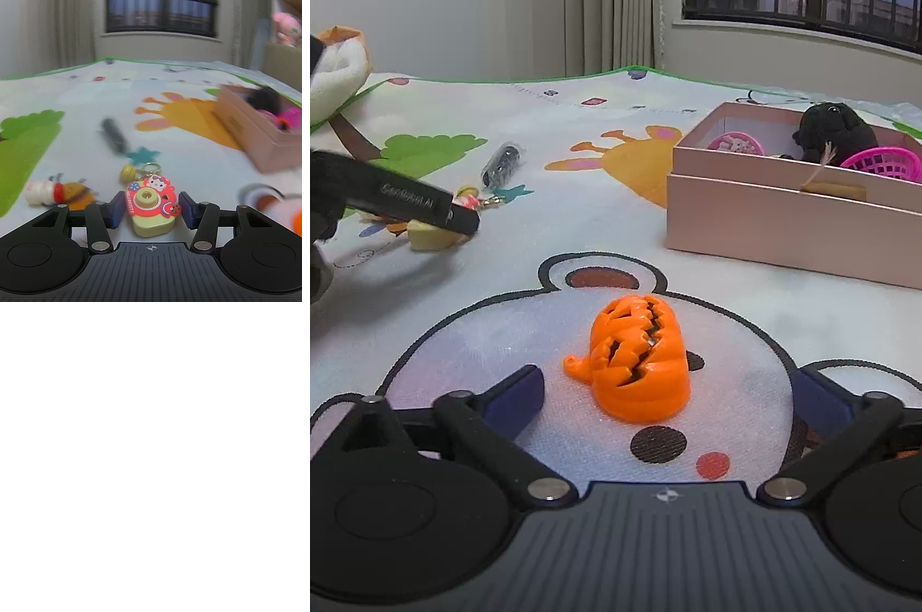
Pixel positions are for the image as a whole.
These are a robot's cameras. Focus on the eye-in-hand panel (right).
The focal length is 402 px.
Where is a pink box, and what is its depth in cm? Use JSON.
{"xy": [818, 225], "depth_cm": 22.1}
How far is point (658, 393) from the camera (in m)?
0.140
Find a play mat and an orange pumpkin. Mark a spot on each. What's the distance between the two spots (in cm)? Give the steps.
Play mat: pixel (554, 117), depth: about 61.3 cm
Orange pumpkin: pixel (638, 357), depth: about 14.1 cm
Gap across the image: about 34.1 cm
Depth gap = 61.3 - 14.1 = 47.2 cm
Total distance = sqrt(gap across the image^2 + depth gap^2) = sqrt(34.1^2 + 47.2^2) = 58.2 cm
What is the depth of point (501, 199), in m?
0.322
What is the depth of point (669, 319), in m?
0.154
